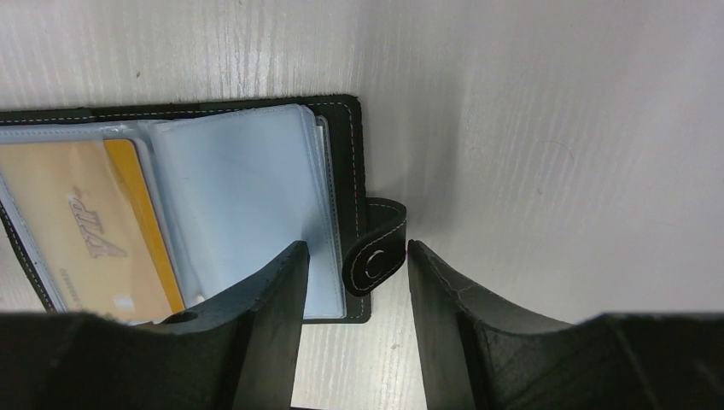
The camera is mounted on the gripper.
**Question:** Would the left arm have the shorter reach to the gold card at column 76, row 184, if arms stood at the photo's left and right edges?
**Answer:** Yes

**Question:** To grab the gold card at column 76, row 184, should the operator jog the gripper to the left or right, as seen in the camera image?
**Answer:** Left

